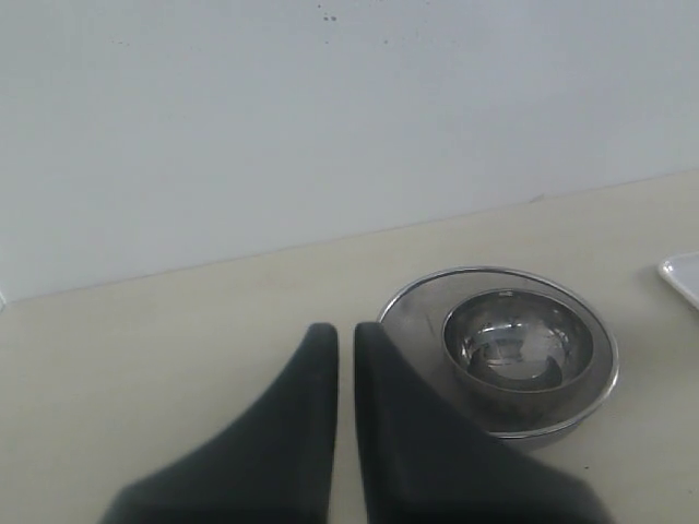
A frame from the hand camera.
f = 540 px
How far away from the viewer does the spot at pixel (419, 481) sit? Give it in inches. roughly 2.3 in
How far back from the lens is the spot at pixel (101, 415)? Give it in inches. roughly 23.0 in
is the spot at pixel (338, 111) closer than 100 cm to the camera yes
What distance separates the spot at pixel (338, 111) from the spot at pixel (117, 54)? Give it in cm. roughly 27.4 cm
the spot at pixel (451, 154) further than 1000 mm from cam no
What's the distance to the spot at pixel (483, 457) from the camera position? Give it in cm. roughly 6.4 cm
